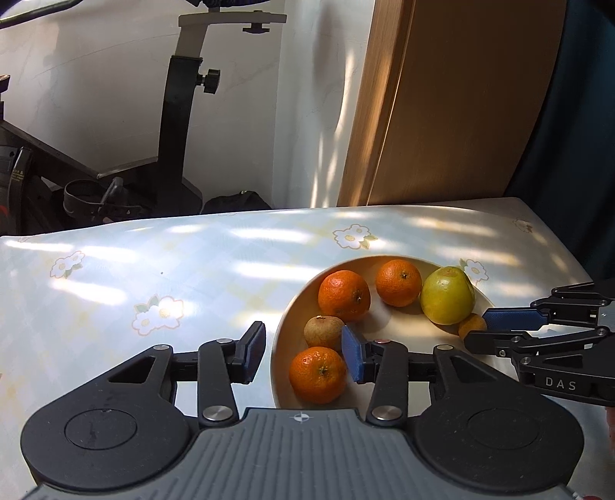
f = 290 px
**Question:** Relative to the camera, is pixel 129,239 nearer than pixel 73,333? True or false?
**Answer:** false

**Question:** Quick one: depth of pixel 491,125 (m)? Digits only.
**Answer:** 0.317

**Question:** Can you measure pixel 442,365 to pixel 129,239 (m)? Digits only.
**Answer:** 0.297

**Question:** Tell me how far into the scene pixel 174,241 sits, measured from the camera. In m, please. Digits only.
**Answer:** 0.267

